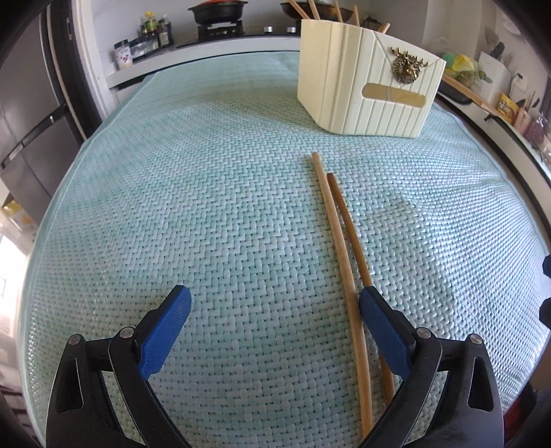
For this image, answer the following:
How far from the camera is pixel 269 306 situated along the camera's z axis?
11.4 cm

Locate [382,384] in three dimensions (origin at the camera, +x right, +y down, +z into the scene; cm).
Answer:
(6.1, 8.8, 8.4)

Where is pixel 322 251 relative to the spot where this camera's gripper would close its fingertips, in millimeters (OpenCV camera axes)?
(31, -20, 3)

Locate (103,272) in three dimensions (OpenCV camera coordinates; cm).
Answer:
(-13.0, 3.4, 12.1)

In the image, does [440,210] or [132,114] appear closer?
[440,210]

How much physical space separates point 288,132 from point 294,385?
0.222 metres

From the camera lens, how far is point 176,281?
12.1cm

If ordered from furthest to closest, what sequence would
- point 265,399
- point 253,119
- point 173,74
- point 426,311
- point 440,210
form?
point 173,74 → point 253,119 → point 440,210 → point 426,311 → point 265,399

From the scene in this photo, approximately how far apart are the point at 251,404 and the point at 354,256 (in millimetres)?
109

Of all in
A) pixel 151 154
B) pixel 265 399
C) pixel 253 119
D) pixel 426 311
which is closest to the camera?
pixel 265 399

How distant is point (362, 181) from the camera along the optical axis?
171mm

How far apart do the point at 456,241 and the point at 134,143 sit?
1.214 ft

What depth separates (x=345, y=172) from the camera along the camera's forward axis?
0.578ft

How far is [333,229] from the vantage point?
5.51 inches

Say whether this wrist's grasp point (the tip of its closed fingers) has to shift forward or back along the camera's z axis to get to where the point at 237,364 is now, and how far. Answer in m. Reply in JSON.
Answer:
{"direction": "back", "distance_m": 0.035}

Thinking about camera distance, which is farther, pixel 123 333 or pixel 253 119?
pixel 253 119

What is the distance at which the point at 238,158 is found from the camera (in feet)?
0.611

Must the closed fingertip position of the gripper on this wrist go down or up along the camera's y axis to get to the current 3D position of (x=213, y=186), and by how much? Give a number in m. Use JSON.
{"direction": "up", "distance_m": 0.068}

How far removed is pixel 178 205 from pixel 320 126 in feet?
0.559

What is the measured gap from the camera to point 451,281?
11.5 centimetres

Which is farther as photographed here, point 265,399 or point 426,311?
point 426,311

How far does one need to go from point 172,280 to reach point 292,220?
9.0 cm

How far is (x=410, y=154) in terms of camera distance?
0.645 ft

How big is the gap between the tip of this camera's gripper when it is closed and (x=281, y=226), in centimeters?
3.9

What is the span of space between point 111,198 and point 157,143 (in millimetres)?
86

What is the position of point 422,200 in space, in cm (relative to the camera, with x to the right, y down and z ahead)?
(14.0, -2.6, 16.4)

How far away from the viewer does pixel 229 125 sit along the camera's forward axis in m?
0.224
